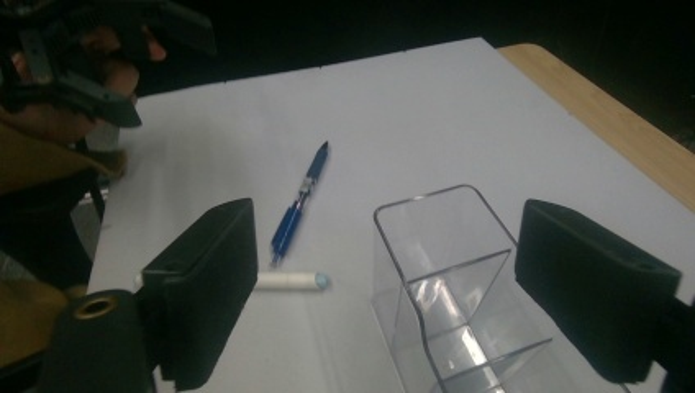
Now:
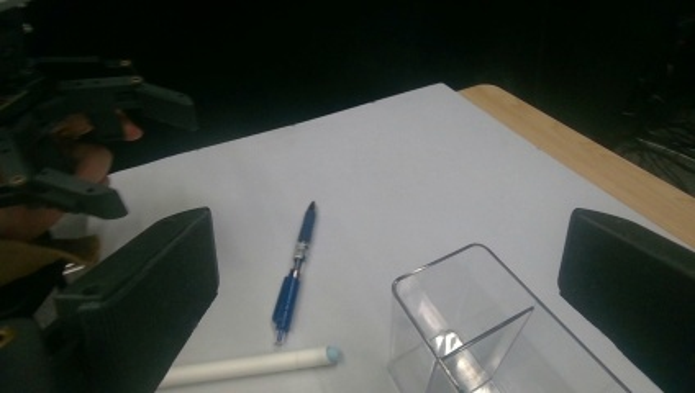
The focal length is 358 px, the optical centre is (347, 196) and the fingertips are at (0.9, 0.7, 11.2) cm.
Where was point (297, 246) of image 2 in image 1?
[304, 180]
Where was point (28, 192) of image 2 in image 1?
[54, 92]
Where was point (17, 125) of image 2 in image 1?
[47, 29]
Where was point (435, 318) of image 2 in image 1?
[417, 253]
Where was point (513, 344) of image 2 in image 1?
[492, 286]
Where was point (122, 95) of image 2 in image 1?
[147, 12]
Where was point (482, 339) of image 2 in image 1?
[452, 270]
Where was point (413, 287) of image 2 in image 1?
[396, 218]
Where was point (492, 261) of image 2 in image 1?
[480, 204]
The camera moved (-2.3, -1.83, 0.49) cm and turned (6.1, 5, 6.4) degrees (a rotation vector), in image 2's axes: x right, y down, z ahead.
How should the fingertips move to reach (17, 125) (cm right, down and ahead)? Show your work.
Match in image 1: (47, 29)
Lens distortion: small
Without the rotation = (47, 29) rotated by (-6.1, -5, -6.4) degrees = (-13, 99)
Shift in x = -13 - 17 = -30 px
Pixels from centre = -13 - 347 = -360 px
Depth = (focal length * move right - pixels from centre * move ahead) / shift = (358 * (-2.3) - (-360) * 0.49) / (-30) = (-823.4 - (-176.4)) / (-30) = -647 / (-30) = 21.6 cm
Right of the camera: about -20.2 cm
Down from the camera: about -4.3 cm
Offset = (right, down, depth) - fingertips = (-20.2, -4.3, 21.6) - (0.9, 0.7, 11.2) = (-21.1, -5.0, 10.4) cm
If I closed now, would that point be between the fingertips? no
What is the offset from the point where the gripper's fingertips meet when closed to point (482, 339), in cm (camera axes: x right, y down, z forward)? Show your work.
Match in image 1: (452, 270)
Lens distortion: small
Without the rotation = (452, 270) rotated by (-6.1, -5, -6.4) degrees = (431, 298)
Shift in x = 431 - 482 = -51 px
Pixels from centre = 431 - 347 = 84 px
Depth = (focal length * move right - pixels from centre * move ahead) / shift = (358 * (-2.3) - 84 * 0.49) / (-51) = (-823.4 - 41.16) / (-51) = -864.56 / (-51) = 17.0 cm
Right of the camera: about 6.4 cm
Down from the camera: about 6.9 cm
Offset = (right, down, depth) - fingertips = (6.4, 6.9, 17.0) - (0.9, 0.7, 11.2) = (5.5, 6.2, 5.8) cm
If I closed now, would that point be between the fingertips? no
